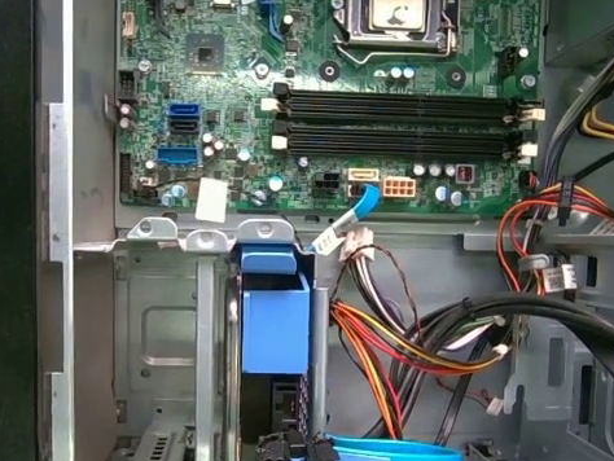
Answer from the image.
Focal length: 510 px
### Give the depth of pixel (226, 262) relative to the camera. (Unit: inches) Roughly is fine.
The depth is 6 in.

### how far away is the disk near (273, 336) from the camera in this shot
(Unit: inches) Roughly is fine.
6 in, roughly.

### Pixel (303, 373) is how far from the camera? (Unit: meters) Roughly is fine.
Estimated at 0.16 m.

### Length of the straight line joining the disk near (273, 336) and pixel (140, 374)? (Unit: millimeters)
approx 181 mm

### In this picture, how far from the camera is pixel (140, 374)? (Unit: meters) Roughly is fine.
Roughly 0.30 m.

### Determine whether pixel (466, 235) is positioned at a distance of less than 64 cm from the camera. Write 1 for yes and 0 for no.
1

